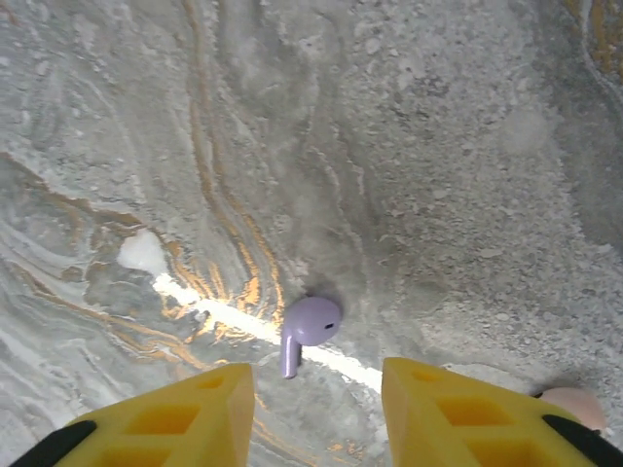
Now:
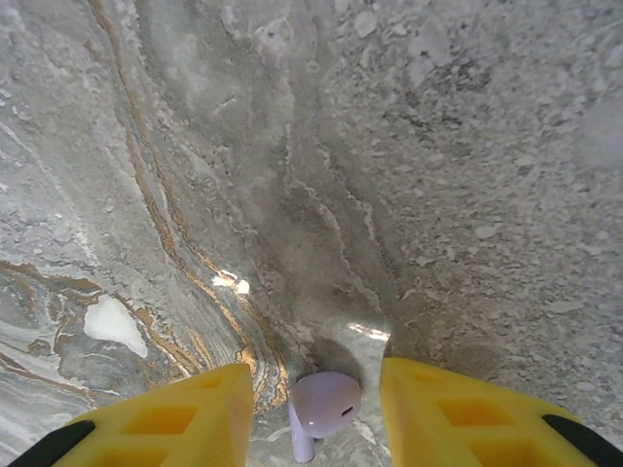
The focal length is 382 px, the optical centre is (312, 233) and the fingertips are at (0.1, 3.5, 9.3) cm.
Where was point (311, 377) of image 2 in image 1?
[301, 303]
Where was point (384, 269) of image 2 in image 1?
[367, 218]
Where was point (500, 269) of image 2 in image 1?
[448, 222]
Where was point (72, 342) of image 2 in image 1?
[103, 270]
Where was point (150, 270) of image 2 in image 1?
[186, 209]
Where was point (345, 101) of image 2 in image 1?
[353, 94]
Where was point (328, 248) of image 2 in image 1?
[329, 199]
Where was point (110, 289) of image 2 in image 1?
[149, 224]
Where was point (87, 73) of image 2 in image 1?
[170, 55]
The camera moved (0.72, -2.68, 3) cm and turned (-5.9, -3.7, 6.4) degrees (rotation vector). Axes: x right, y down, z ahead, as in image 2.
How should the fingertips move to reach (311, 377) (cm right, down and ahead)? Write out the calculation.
In image 1: (301, 303)
Lens distortion: small
Corrected for the turn = (301, 303) rotated by (5.9, 3.7, -6.4) degrees = (331, 262)
Parallax in y = 262 - 377 = -115 px
Pixels from centre = 262 - 233 = 29 px
Depth = (focal length * move down - pixels from centre * move ahead) / parallax = (382 * (-2.68) - 29 * 3) / (-115) = (-1023.76 - 87) / (-115) = -1110.76 / (-115) = 9.7 cm
Right of the camera = (x - centre x) * depth / focal length = (311 - 312) * 9.7 / 382 = 0.0 cm
Down from the camera = (y - centre y) * depth / focal length = (377 - 233) * 9.7 / 382 = 3.7 cm
From the fingertips = (right, down, depth) - fingertips = (0.0, 3.7, 9.7) - (0.1, 3.5, 9.3) = (-0.1, 0.2, 0.4) cm
Between the fingers? yes
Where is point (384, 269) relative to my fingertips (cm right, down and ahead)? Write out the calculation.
In image 1: (367, 218)
Lens distortion: small
Corrected for the turn = (367, 218) rotated by (5.9, 3.7, -6.4) degrees = (389, 170)
Parallax in y = 170 - 269 = -99 px
Pixels from centre = 170 - 233 = -63 px
Depth = (focal length * move down - pixels from centre * move ahead) / parallax = (382 * (-2.68) - (-63) * 3) / (-99) = (-1023.76 - (-189)) / (-99) = -834.76 / (-99) = 8.4 cm
Right of the camera = (x - centre x) * depth / focal length = (384 - 312) * 8.4 / 382 = 1.6 cm
Down from the camera = (y - centre y) * depth / focal length = (269 - 233) * 8.4 / 382 = 0.8 cm
From the fingertips = (right, down, depth) - fingertips = (1.6, 0.8, 8.4) - (0.1, 3.5, 9.3) = (1.5, -2.7, -0.9) cm
Between the fingers? no
